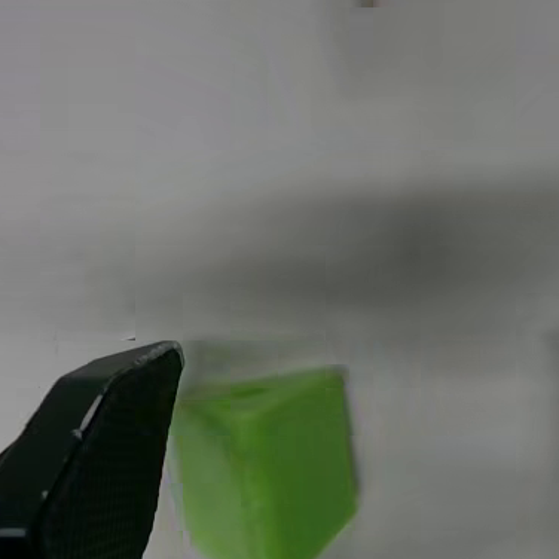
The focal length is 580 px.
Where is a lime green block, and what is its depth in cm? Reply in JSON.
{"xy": [260, 458], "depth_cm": 9.2}
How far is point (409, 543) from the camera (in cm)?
11.2
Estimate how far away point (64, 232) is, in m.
0.11
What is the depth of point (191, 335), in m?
0.11
